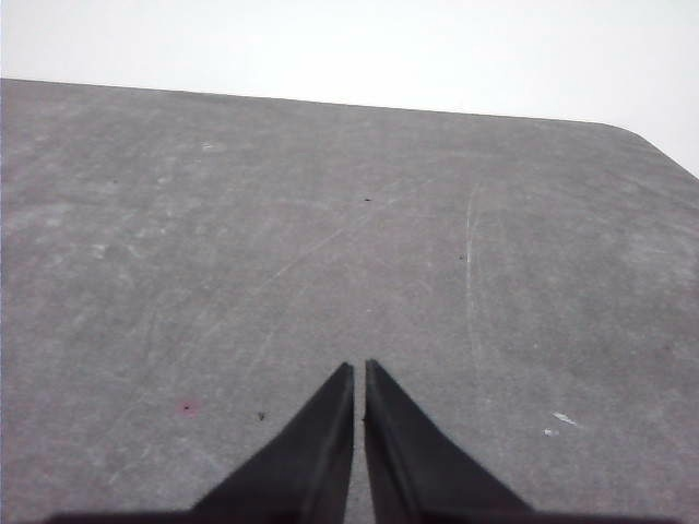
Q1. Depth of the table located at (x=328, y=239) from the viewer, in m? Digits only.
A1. 0.39

